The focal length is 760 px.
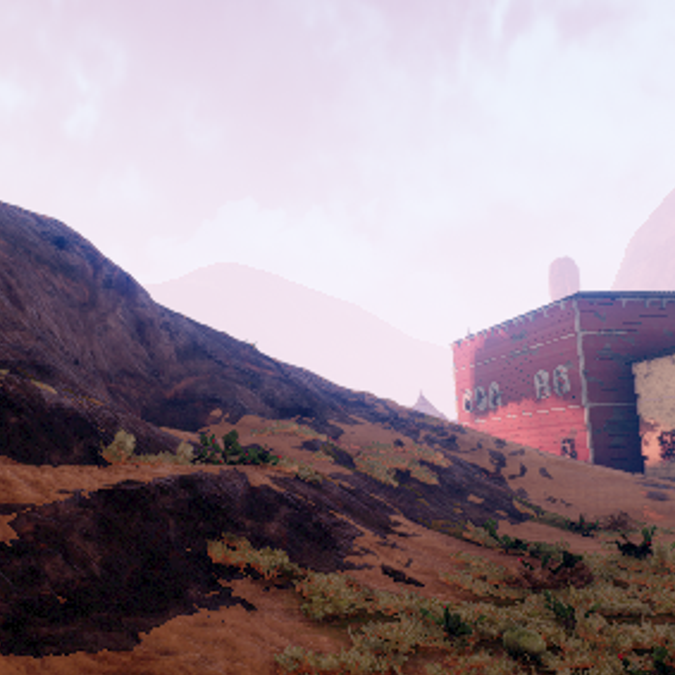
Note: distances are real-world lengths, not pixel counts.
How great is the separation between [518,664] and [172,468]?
4.89 m

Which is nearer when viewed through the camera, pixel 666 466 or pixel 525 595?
pixel 525 595

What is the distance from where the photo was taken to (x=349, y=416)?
89.0ft

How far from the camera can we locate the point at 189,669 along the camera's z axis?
5778mm

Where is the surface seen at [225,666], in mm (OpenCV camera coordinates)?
(-904, 2594, 5953)

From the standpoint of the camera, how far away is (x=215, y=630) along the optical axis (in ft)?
22.1

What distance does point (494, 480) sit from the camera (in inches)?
942

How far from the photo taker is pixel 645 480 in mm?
27861

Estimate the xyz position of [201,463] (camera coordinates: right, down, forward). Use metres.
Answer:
(-2.12, 1.95, 11.52)

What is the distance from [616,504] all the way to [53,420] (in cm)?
1825

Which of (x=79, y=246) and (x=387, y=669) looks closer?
(x=387, y=669)

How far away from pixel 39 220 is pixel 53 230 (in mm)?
510

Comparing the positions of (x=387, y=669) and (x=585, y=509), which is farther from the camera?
(x=585, y=509)

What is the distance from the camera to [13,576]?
6.02m

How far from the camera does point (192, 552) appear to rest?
805cm

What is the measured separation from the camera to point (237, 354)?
85.3ft

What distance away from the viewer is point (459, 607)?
835 cm

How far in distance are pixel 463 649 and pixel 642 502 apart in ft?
63.1

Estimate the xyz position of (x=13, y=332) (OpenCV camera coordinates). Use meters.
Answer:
(-6.76, -0.08, 15.23)

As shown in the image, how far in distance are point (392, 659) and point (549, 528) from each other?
14279mm

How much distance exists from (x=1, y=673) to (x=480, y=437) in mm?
25997

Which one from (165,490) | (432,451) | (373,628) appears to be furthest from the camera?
(432,451)

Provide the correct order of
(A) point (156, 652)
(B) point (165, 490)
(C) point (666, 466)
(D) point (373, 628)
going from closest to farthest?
(A) point (156, 652), (D) point (373, 628), (B) point (165, 490), (C) point (666, 466)
